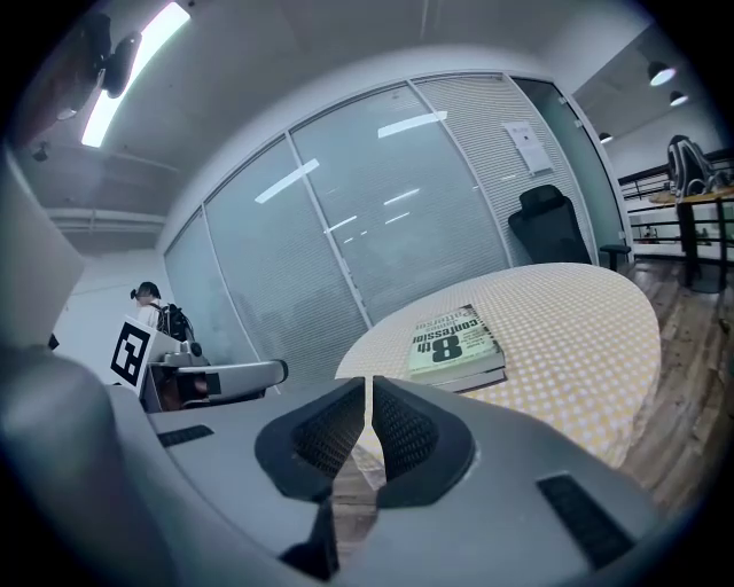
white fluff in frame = no
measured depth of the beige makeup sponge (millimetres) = beige makeup sponge not visible
the spot at [259, 244] depth (millimetres) = 1215
